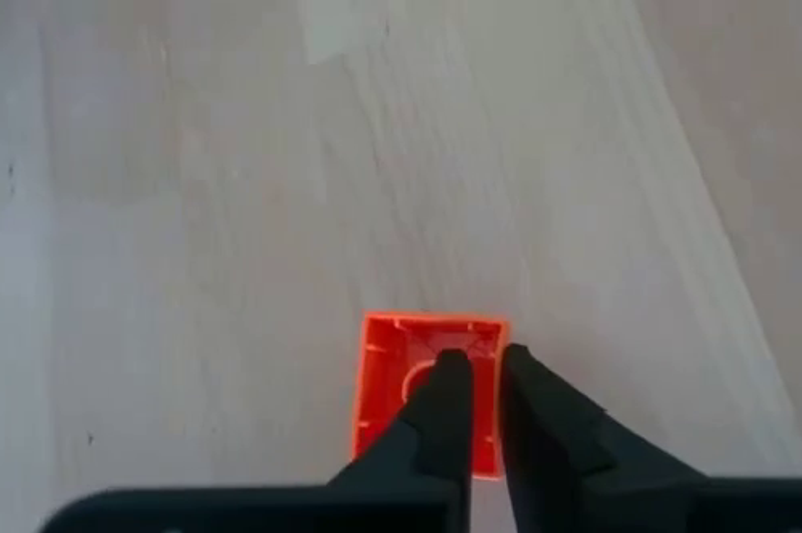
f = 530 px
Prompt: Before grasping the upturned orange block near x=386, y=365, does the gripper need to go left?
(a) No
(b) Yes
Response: b

